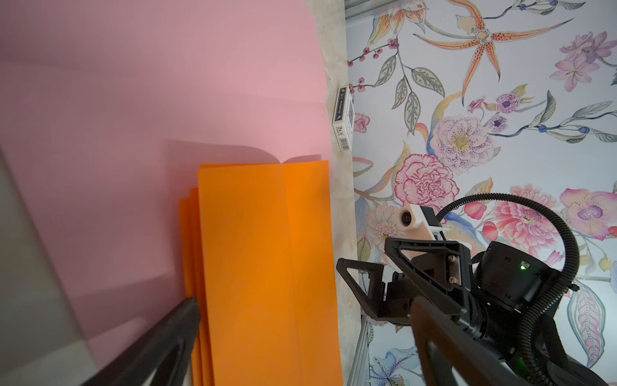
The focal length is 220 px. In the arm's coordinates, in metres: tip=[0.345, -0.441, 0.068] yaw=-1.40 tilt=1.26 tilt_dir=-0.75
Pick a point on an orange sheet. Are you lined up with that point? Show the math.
Orange sheet: at (264, 205)
Spot straight below the gripper: (222, 297)
Error right in the image ≈ 0.034 m
Error up in the image ≈ 0.047 m
Image right, in the arm's axes = (cos(yaw), sin(yaw)) = (cos(-1.40), sin(-1.40)) = (0.170, -0.985)
Image up, in the arm's axes = (-sin(yaw), cos(yaw)) = (0.985, 0.170)
Move = error right * image right + error up * image up = 0.034 * (0.170, -0.985) + 0.047 * (0.985, 0.170) = (0.052, -0.025) m
Goal = tip + move = (0.345, -0.441) + (0.052, -0.025) = (0.397, -0.466) m
Length of the move = sqrt(0.052^2 + (-0.025)^2) = 0.058 m
Lined up (within 0.02 m)? 0.058 >= 0.02, so no
